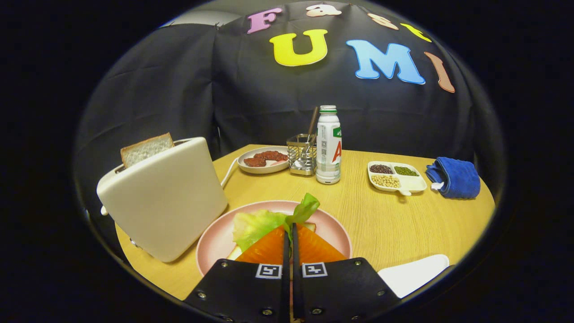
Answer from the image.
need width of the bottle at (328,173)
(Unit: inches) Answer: About 2.1 inches.
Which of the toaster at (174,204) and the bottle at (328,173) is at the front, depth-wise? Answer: Pretty sure it's the toaster.
